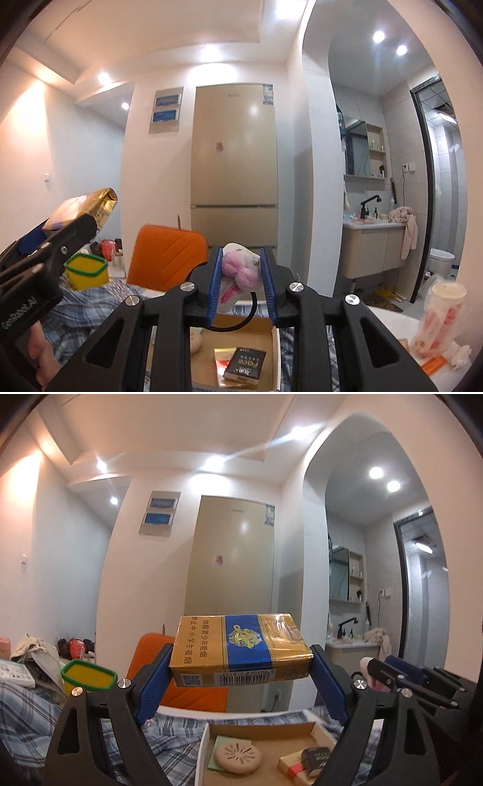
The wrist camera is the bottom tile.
1. Estimate the camera's range to the cardboard box at [260, 728]. Report lengths in centimetres. Answer in JSON.
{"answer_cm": 31.0}
2. Who's closer to the camera, the surface at [280, 475] or the gold-blue pack at [240, 650]? Answer in JSON.
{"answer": "gold-blue pack at [240, 650]"}
3. Tell me how far into the scene the surface at [111, 636] sits, measured from the camera. Report lengths in centimetres. Answer in JSON.
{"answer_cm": 136.0}
4. Tell me the distance from the viewpoint to the surface at [98, 507]. Report lengths in centimetres. Answer in JSON.
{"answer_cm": 210.7}
